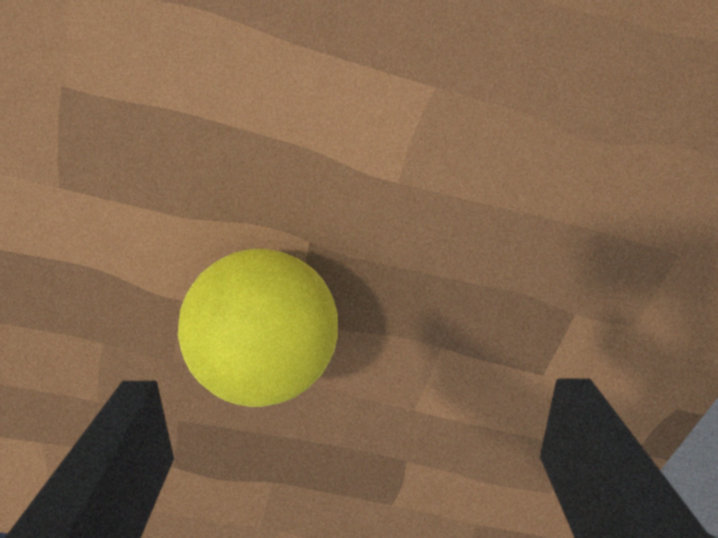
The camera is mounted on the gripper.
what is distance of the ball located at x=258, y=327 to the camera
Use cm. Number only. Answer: 18
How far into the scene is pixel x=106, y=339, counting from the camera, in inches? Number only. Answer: 10
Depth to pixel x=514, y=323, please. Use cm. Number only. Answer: 26
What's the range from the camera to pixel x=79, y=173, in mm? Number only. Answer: 217
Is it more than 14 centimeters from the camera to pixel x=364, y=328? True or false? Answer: true
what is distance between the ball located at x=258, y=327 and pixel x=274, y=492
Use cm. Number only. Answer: 18
